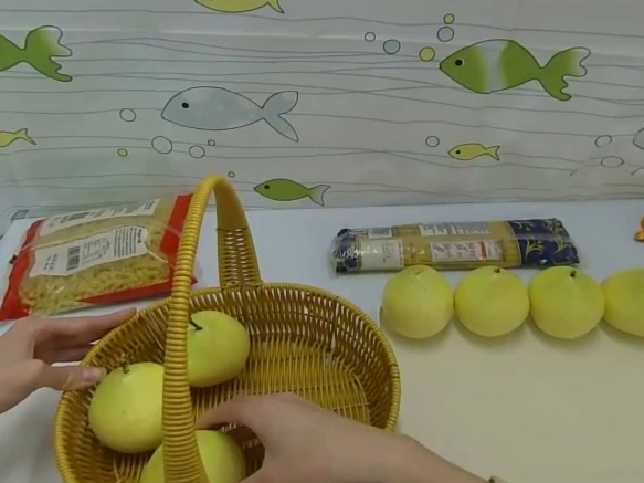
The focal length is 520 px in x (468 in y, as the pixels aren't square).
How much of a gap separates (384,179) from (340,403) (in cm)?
32.3

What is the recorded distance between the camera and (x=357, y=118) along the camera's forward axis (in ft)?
2.08

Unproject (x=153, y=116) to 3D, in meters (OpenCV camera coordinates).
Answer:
(-0.207, -0.171, 0.629)

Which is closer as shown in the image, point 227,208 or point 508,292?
point 227,208

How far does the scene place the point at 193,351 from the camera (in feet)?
1.50

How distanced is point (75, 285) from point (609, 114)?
66.4 centimetres

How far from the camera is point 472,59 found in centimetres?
56.9

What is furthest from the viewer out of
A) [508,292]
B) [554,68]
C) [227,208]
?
[554,68]

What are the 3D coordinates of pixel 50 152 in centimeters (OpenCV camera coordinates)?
(-34.5, -12.6, 66.3)

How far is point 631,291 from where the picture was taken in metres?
0.50

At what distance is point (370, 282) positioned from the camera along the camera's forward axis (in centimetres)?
62.3

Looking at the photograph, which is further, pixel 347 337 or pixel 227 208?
pixel 347 337

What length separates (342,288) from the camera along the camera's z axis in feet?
2.05

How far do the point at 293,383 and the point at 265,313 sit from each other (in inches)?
3.12

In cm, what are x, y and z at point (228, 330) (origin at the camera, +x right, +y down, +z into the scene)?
(-8.3, 8.7, 47.8)

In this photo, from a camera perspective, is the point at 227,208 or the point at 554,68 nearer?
the point at 227,208

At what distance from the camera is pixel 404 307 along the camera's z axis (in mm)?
518

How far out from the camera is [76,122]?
0.63m

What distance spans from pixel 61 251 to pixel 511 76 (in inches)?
22.65

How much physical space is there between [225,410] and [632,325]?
0.40 m

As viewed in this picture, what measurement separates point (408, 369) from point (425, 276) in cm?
10.4

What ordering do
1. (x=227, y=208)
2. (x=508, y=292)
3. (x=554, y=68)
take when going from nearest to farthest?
(x=227, y=208)
(x=508, y=292)
(x=554, y=68)

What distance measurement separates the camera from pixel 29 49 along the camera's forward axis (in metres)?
0.56
